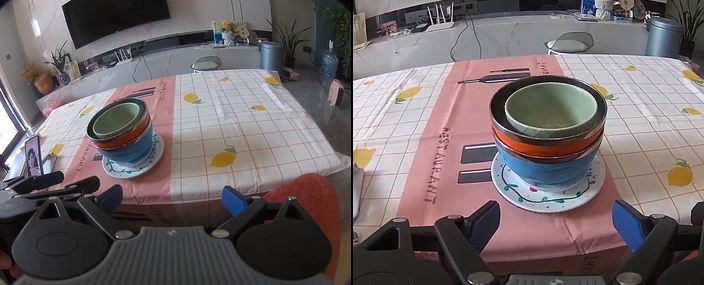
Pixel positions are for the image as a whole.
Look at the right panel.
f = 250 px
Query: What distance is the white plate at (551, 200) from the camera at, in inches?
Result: 11.2 inches.
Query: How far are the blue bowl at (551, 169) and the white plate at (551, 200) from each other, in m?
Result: 0.053 metres.
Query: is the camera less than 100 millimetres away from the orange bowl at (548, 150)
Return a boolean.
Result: False
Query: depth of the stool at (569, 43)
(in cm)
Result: 136.5 centimetres.
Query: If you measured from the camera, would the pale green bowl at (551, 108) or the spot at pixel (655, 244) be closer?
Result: The spot at pixel (655, 244).
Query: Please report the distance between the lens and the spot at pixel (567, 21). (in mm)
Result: 1540 millimetres.
